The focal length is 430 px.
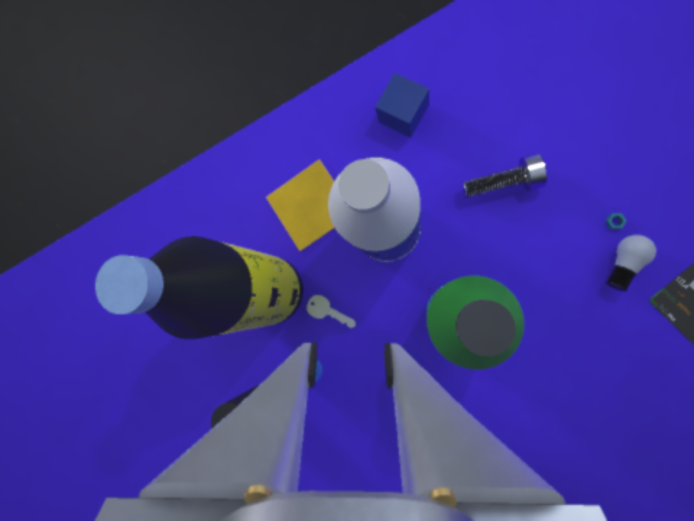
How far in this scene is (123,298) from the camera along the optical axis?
8.48 inches

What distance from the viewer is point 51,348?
0.47 meters

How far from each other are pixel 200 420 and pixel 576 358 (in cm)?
36.2

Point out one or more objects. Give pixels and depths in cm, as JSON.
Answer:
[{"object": "bulb", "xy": [631, 261], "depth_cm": 35.4}, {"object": "cube", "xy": [402, 104], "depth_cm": 38.5}, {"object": "tile", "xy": [304, 204], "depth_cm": 42.9}, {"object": "bottle", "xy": [369, 196], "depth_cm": 25.0}, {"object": "key", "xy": [326, 308], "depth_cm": 41.5}, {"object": "bolt", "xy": [511, 178], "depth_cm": 37.8}]

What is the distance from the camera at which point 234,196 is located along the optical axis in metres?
0.45

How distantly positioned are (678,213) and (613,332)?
0.382ft

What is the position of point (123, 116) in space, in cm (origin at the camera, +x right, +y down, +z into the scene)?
(-64.6, -41.5, 122.6)

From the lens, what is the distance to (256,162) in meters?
0.44

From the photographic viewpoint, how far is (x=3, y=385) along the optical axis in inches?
18.71

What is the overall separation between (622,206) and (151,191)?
0.47 m

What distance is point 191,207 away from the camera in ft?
1.49

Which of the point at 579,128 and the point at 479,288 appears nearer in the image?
the point at 479,288

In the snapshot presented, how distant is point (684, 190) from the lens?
0.37m

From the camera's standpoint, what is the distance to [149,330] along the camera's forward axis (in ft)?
1.48

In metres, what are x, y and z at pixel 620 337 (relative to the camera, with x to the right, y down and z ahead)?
(0.236, 0.067, 0.372)

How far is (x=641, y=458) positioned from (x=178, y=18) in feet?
4.66

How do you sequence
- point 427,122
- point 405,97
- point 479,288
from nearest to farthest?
1. point 479,288
2. point 405,97
3. point 427,122

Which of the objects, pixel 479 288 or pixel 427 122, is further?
pixel 427 122
